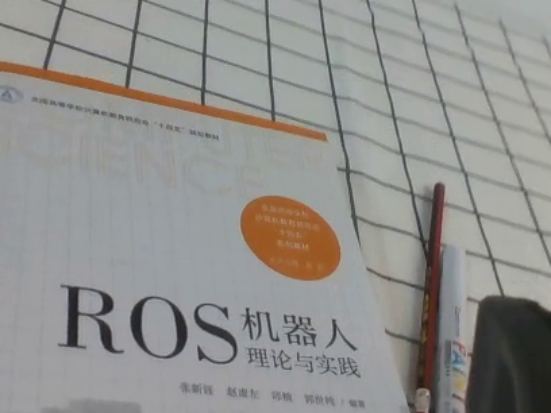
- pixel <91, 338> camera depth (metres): 0.295
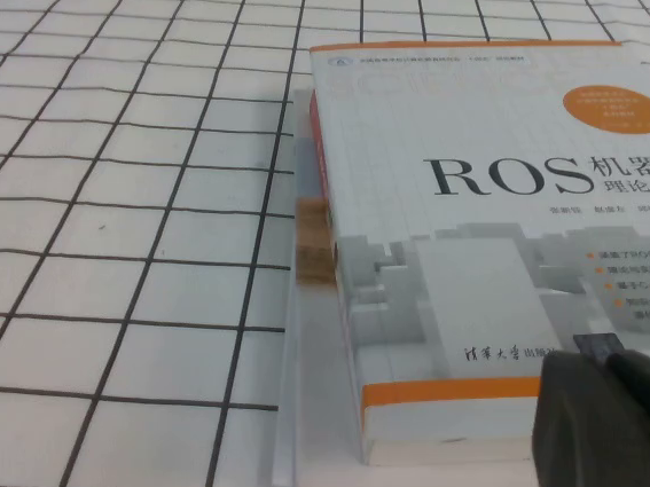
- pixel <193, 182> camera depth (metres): 0.372
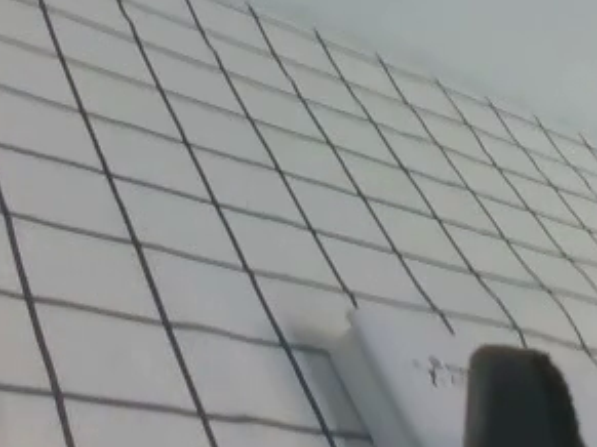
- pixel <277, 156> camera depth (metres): 0.534
